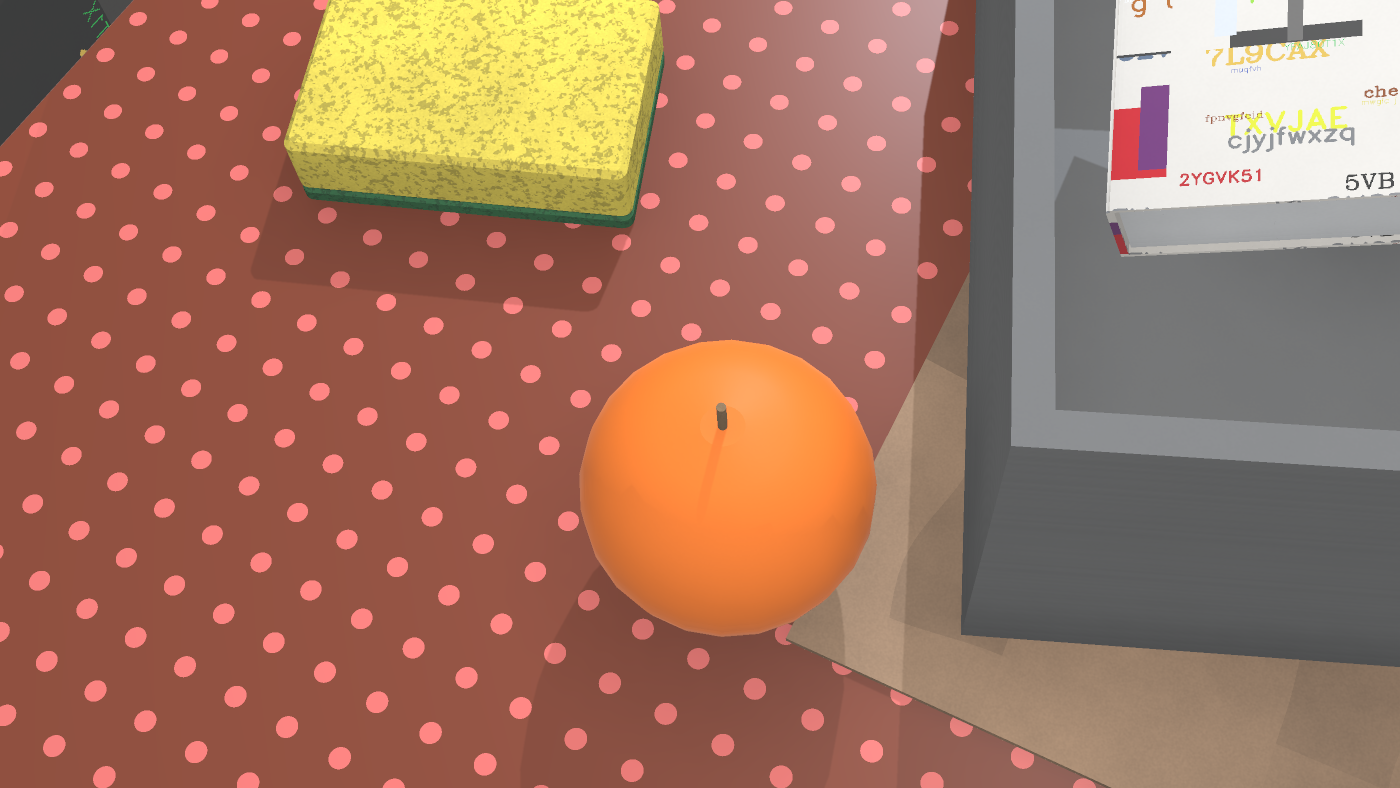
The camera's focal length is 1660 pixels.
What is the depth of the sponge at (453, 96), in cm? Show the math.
Physical size ≈ 11.2 cm
Edges: (302, 83), (653, 115)
Size in pixels = √((653 - 302)² + (115 - 83)²) = 352 px
Depth = focal length × physical size / size in pixels = 1660 × 11.2 / 352 = 52.8 cm
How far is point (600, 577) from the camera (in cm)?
47.8
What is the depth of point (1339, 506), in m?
0.368
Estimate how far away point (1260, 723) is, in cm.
44.7
